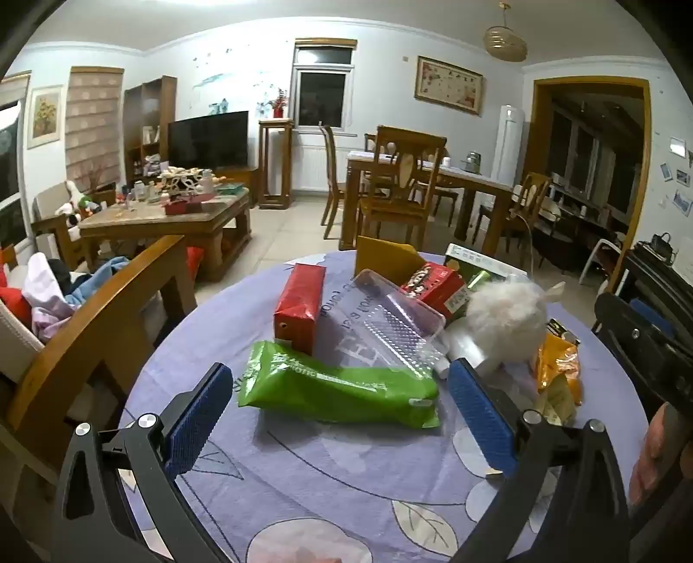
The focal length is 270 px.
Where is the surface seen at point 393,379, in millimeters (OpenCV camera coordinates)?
(39, 67, 187)

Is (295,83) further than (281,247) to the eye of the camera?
Yes

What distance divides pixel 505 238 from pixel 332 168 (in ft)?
7.643

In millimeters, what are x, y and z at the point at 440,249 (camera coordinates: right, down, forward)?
(951, -376, 2400)

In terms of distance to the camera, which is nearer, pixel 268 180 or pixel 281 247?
pixel 281 247

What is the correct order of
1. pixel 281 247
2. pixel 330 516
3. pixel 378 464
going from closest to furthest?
1. pixel 330 516
2. pixel 378 464
3. pixel 281 247

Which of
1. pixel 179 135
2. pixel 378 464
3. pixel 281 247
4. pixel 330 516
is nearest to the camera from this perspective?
pixel 330 516

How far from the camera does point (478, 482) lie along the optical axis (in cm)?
12.8

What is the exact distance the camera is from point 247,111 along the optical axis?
2.500 metres

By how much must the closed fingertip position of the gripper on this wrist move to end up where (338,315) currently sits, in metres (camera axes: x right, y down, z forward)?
(-0.002, -0.009, 0.127)

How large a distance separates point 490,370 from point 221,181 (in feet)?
7.100

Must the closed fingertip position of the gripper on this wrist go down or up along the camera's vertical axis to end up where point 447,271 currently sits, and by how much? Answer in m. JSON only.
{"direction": "up", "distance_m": 0.050}

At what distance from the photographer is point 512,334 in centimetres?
15.6

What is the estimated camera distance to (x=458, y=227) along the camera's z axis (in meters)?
2.734

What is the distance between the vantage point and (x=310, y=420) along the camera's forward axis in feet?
0.546

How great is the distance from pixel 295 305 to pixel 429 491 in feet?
0.535

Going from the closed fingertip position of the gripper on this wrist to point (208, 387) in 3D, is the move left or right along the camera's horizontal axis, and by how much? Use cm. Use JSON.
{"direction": "left", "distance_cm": 4.7}

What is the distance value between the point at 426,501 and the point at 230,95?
3.960 metres

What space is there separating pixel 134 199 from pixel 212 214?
110.1 cm

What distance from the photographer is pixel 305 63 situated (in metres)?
2.503

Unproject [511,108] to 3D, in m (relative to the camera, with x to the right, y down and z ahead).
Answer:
(2.213, -2.339, 2.298)

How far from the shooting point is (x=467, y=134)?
2892 millimetres

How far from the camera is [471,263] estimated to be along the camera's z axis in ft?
0.971

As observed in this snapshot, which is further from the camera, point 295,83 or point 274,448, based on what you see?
point 295,83

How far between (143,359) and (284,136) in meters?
2.885

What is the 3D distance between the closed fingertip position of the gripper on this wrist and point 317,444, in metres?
0.072

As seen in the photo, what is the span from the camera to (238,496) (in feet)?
0.372
